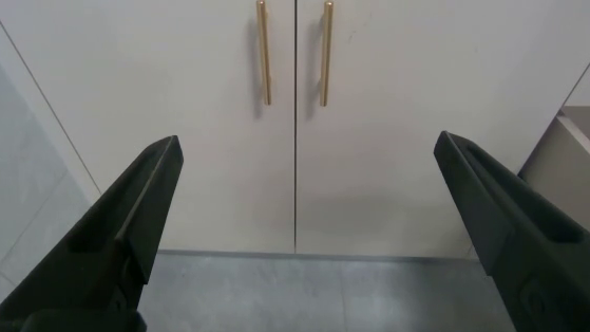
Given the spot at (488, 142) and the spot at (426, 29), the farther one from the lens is the spot at (488, 142).
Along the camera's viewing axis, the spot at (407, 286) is eighty-four centimetres out.
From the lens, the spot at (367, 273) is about eighty-five centimetres away.
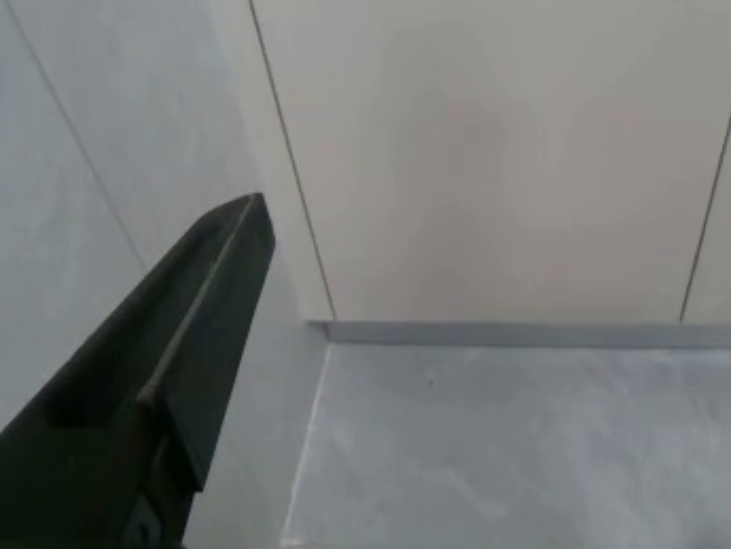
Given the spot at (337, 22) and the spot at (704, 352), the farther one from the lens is the spot at (704, 352).
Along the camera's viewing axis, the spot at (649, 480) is seventy centimetres out.
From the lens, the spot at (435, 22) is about fifty-one centimetres away.
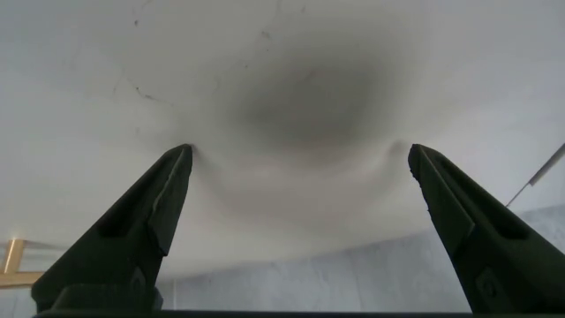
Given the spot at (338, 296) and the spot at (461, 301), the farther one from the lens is the spot at (338, 296).
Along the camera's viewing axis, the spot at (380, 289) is fifty-seven centimetres out.
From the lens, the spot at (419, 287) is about fifty-four centimetres away.
